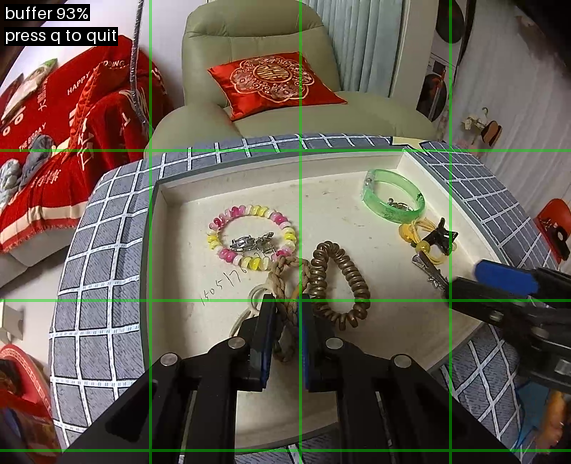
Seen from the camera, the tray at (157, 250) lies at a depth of 14.6 cm.
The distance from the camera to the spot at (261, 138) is 28.9 cm.
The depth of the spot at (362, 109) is 64.5 cm.
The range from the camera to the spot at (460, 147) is 37.4 cm.
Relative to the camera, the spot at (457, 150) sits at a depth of 35.8 cm.
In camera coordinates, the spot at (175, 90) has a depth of 98.6 cm.
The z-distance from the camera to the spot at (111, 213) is 19.0 cm.
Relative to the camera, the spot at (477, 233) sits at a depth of 16.3 cm.
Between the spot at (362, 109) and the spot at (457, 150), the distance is 40.8 cm.
